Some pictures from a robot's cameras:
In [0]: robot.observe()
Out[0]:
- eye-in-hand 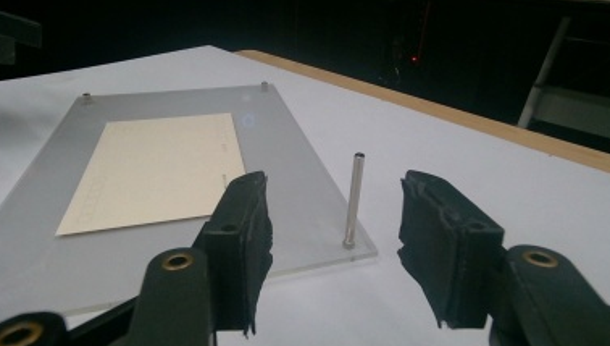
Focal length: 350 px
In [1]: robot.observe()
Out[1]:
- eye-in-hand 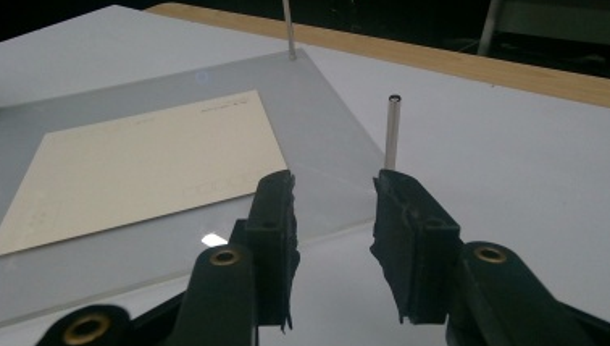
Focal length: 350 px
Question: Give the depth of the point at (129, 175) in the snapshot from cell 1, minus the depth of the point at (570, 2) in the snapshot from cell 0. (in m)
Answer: -0.597 m

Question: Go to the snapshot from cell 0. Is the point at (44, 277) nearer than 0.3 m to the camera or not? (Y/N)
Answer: Y

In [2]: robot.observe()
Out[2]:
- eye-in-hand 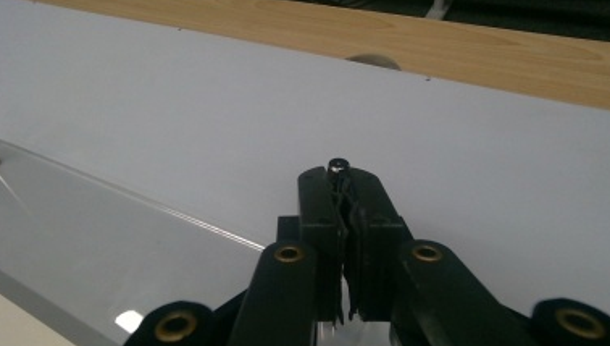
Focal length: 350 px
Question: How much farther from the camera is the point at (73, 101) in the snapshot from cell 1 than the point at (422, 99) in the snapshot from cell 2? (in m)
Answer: 0.134 m

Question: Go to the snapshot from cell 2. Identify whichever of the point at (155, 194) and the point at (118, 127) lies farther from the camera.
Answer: The point at (118, 127)

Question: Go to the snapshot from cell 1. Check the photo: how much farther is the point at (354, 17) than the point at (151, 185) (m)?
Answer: About 1.569 m

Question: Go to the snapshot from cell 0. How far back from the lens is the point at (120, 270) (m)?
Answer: About 0.210 m

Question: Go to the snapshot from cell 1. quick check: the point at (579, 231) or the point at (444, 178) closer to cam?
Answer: The point at (579, 231)

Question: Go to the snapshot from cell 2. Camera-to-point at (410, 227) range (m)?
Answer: About 0.155 m

